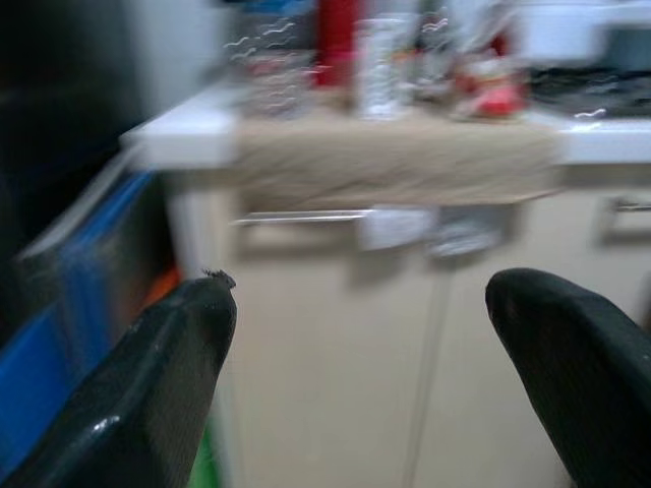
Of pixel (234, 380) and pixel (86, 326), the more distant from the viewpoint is pixel (234, 380).
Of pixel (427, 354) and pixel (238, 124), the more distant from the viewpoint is pixel (427, 354).
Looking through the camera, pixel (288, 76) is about forty-eight centimetres away.
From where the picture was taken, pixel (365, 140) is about forty-seven centimetres away.
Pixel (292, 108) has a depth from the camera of forty-nine centimetres.
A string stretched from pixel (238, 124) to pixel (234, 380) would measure thirty-eight centimetres.
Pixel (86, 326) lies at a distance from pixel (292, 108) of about thirty-three centimetres.
